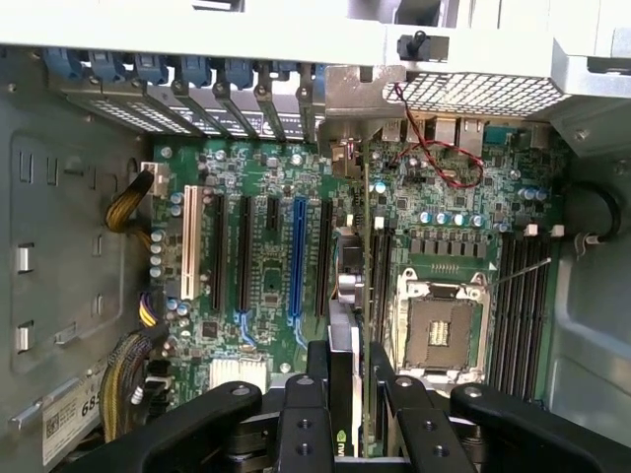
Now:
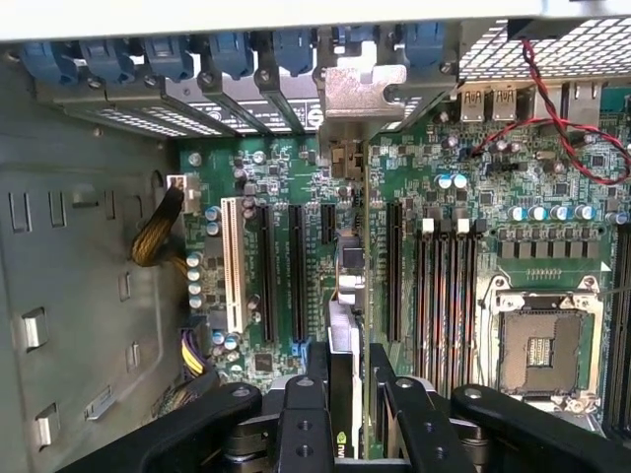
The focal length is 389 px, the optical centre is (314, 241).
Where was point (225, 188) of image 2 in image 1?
[190, 178]
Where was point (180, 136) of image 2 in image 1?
[156, 131]
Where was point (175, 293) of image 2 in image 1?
[138, 263]
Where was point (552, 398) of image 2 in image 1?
[448, 373]
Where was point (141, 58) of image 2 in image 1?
[131, 66]
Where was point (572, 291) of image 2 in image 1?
[465, 283]
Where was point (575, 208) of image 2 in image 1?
[470, 217]
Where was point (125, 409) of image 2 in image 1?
[86, 347]
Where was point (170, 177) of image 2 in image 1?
[143, 163]
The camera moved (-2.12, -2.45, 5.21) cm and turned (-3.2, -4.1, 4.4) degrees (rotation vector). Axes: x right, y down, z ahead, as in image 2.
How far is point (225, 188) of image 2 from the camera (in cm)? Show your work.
In image 1: (190, 178)
Lens distortion: small
With the camera's turn undone = (190, 178) rotated by (3.2, 4.1, -4.4) degrees = (214, 166)
Disparity in y = 166 - 188 = -22 px
Pixels from centre = 166 - 241 = -75 px
Depth = (focal length * move down - pixels from centre * move ahead) / disparity = (389 * (-2.45) - (-75) * 5.21) / (-22) = (-953.05 - (-390.75)) / (-22) = -562.3 / (-22) = 25.6 cm
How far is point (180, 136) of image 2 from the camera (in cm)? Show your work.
In image 1: (156, 131)
Lens distortion: small
With the camera's turn undone = (156, 131) rotated by (3.2, 4.1, -4.4) degrees = (177, 122)
Disparity in y = 122 - 136 = -14 px
Pixels from centre = 122 - 241 = -119 px
Depth = (focal length * move down - pixels from centre * move ahead) / disparity = (389 * (-2.45) - (-119) * 5.21) / (-14) = (-953.05 - (-619.99)) / (-14) = -333.06 / (-14) = 23.8 cm
